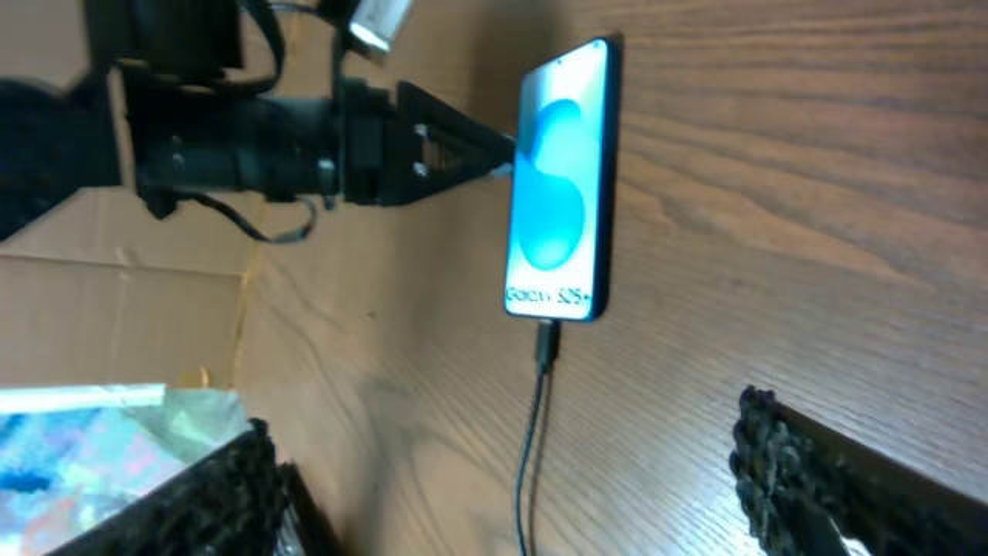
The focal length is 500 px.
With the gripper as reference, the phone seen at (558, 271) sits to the right.
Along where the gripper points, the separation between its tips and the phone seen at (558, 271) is 18.6 centimeters.
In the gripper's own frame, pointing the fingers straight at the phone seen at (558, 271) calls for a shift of 3.7 centimeters to the right and 4.3 centimeters down.
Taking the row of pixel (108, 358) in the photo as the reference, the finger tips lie below it.
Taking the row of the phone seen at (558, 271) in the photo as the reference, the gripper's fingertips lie below it.
